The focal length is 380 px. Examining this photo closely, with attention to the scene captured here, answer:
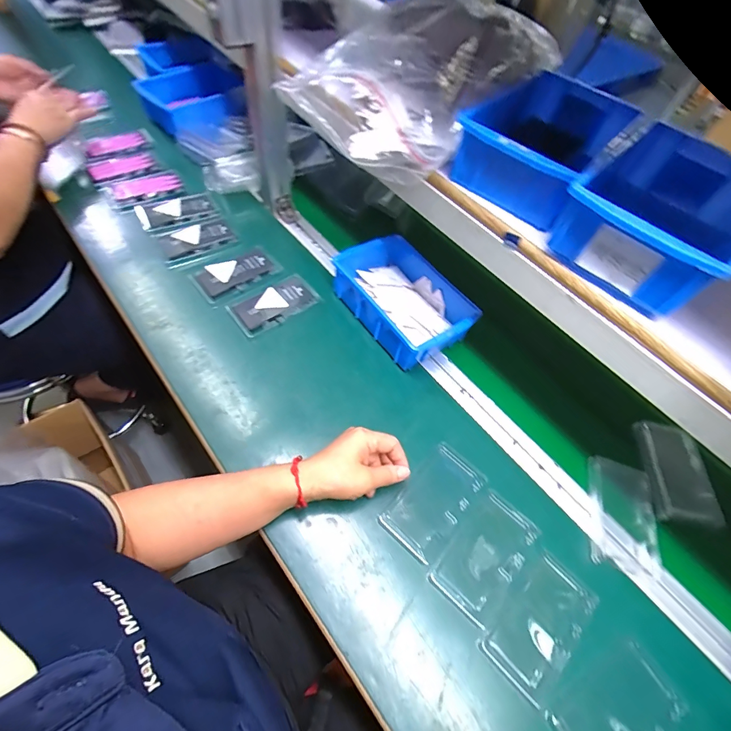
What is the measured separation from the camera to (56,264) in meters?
0.696

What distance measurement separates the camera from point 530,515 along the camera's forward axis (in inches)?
18.01

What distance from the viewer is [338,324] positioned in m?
0.576

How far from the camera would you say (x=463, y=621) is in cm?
39.7

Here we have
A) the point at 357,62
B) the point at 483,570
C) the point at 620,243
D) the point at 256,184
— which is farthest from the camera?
the point at 256,184

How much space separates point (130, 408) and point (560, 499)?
1.105 m

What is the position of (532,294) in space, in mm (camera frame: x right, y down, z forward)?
(224, -95, 512)

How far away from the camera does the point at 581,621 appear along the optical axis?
1.323 feet

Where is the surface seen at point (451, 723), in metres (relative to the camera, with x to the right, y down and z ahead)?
(0.079, 0.332, 0.355)

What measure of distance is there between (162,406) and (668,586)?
118.0cm

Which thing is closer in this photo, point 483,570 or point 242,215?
point 483,570

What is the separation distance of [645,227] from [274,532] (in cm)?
45.0

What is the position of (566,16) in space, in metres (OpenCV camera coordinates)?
(0.468, -0.813, 0.894)

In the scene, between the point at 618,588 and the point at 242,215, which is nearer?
the point at 618,588

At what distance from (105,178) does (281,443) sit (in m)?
0.613

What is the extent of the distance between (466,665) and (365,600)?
0.372ft

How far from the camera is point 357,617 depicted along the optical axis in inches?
15.36

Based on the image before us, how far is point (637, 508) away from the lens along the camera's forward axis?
18.84 inches

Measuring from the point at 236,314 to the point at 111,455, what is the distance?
0.669 metres

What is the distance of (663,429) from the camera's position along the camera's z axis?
52.8 centimetres

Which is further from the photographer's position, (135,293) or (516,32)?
(135,293)

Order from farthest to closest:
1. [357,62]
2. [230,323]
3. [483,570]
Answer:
1. [230,323]
2. [483,570]
3. [357,62]

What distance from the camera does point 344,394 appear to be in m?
0.520
